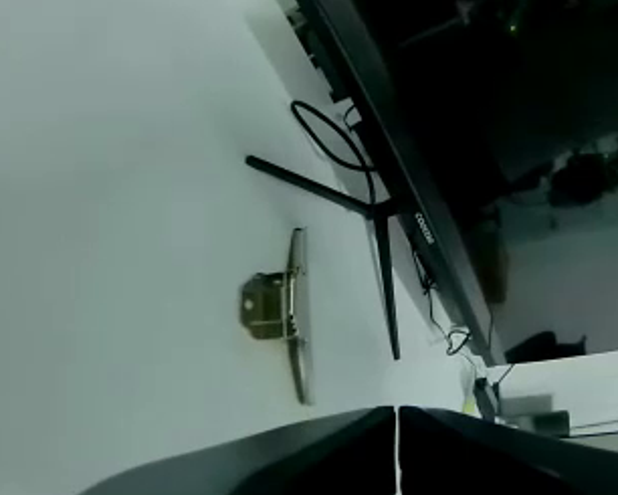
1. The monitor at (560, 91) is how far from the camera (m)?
approximately 0.182 m
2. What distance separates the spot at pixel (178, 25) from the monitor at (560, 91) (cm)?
approximately 35.2 cm
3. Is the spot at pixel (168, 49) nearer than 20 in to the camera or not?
yes
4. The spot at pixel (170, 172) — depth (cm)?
approximately 23.6 cm
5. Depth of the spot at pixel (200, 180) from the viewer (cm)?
approximately 25.5 cm
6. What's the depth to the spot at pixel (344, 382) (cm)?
approximately 31.8 cm
